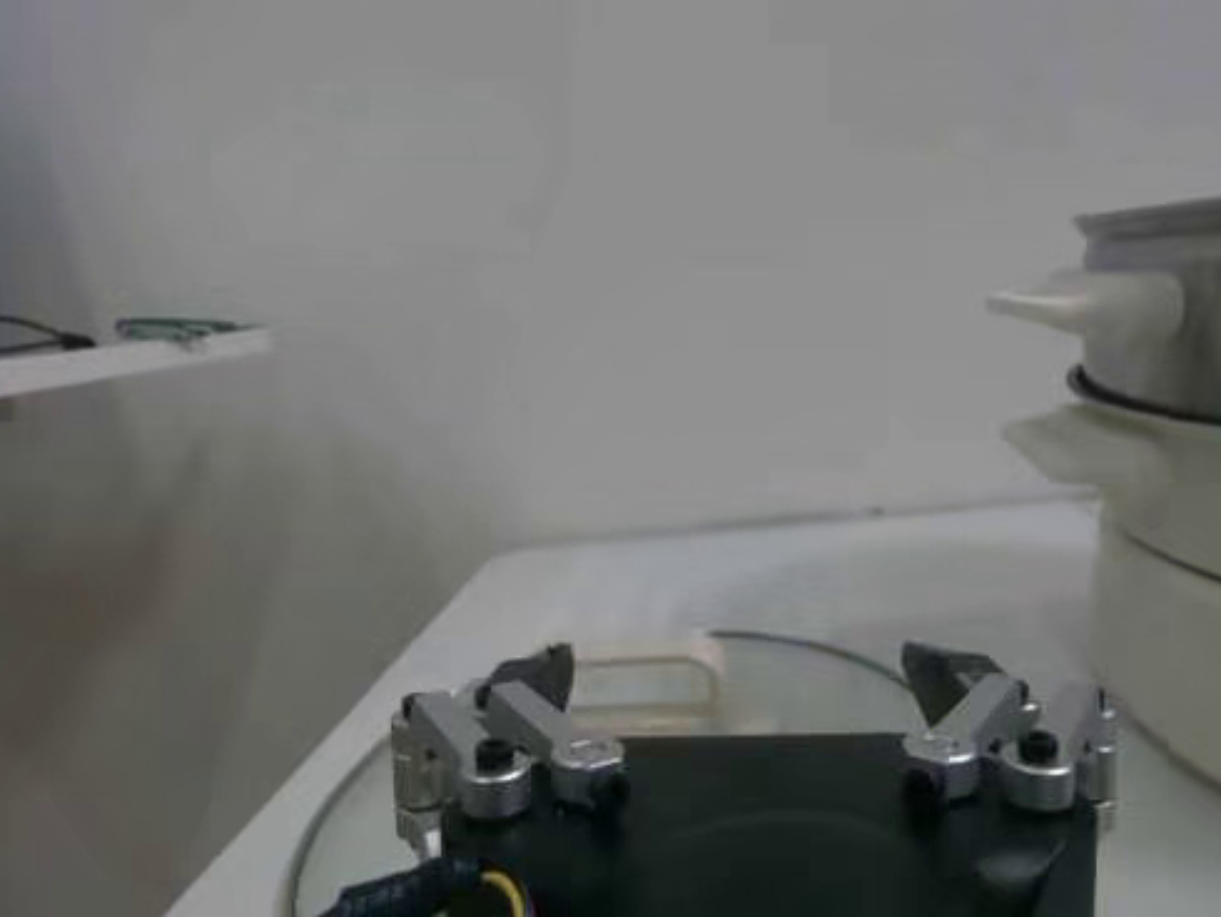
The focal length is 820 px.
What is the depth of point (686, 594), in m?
0.562
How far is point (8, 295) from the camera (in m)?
0.691
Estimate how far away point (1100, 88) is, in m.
0.588
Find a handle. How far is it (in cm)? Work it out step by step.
Location: (1092, 305)
Edge pixels: (987, 303), (1182, 308)
Span in the image = sqrt((1182 - 987)^2 + (308 - 303)^2) = 195 px
Physical span ≈ 7.3 cm
Distance from the camera = focal length * physical span / span in the image = 820 * 7.3 / 195 = 30.7 cm
